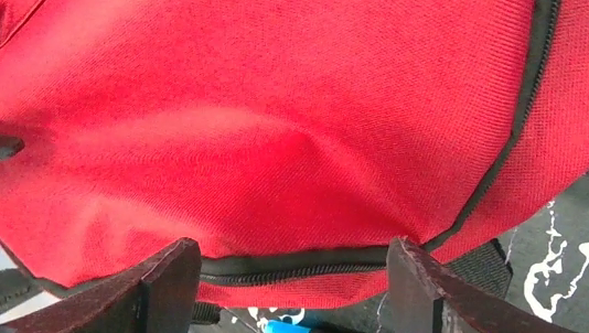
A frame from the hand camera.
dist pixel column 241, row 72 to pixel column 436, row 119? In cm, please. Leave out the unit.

7.3

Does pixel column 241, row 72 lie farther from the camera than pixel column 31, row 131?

No.

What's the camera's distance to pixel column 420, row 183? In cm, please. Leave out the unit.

15.5

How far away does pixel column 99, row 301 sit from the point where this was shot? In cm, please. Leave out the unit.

9.2

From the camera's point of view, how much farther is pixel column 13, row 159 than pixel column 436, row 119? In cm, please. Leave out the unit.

8.2

